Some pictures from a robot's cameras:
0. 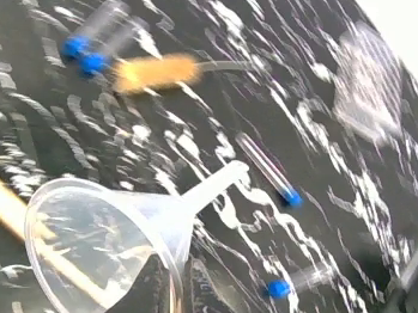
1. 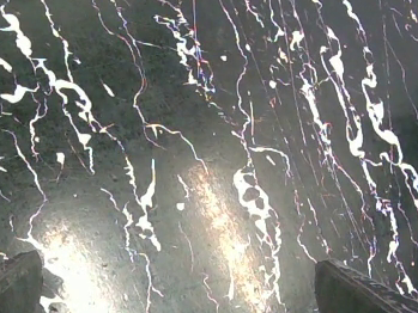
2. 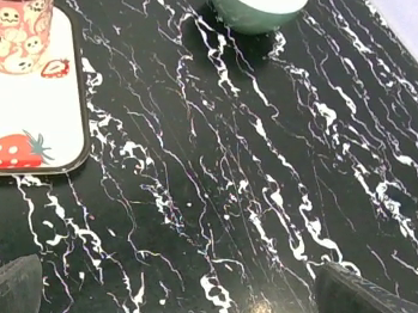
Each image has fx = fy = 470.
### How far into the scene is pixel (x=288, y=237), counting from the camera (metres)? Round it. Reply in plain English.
Around 0.59 m.

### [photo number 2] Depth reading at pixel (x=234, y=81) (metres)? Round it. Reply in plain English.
The camera is 0.70 m from pixel (x=234, y=81).

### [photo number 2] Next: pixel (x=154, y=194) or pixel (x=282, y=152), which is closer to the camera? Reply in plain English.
Pixel (x=154, y=194) is closer to the camera.

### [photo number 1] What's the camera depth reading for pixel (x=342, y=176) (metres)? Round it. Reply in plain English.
Depth: 0.42 m.

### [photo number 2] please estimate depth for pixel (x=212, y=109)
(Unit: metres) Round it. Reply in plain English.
0.66 m or so.

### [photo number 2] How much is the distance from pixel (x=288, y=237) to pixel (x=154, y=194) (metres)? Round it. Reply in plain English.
Roughly 0.18 m in a straight line.

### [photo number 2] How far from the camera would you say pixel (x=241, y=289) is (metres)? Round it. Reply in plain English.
0.53 m, roughly.

